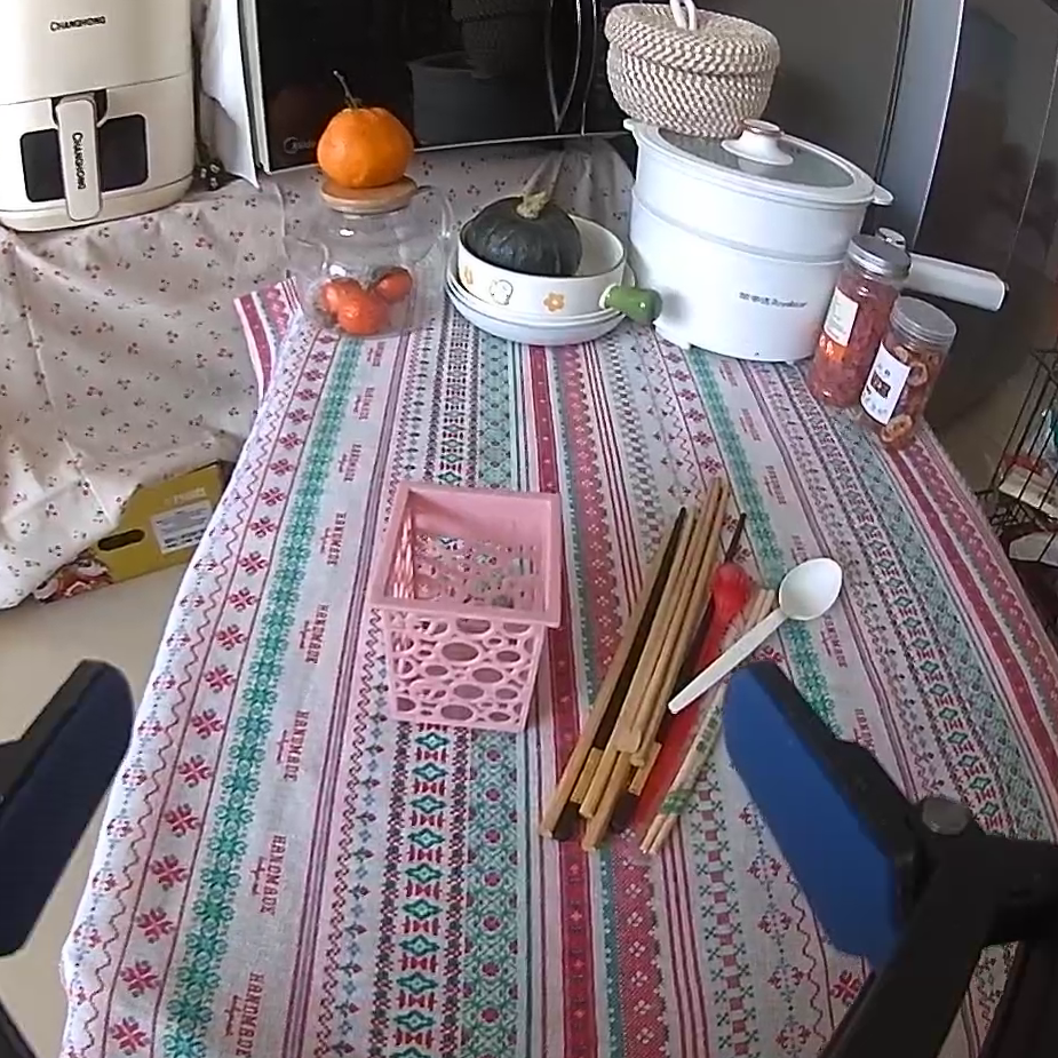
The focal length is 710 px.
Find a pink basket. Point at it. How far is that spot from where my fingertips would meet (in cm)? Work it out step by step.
Where the fingertips would meet: pixel (422, 653), depth ≈ 13.1 cm
Pink basket: pixel (484, 636), depth ≈ 28.4 cm
Forward = object depth - fingertip depth = 28.4 - 13.1 = 15.3 cm
Right of the fingertips ≈ 2.5 cm
Down from the fingertips ≈ 3.4 cm
Distance = √(forward² + right² + down²) = √(15.3² + 2.5² + 3.4²) = 15.9 cm
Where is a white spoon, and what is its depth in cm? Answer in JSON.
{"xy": [813, 583], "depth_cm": 38.8}
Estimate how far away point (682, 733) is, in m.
0.325
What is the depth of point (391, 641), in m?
0.296
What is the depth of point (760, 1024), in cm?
20.1
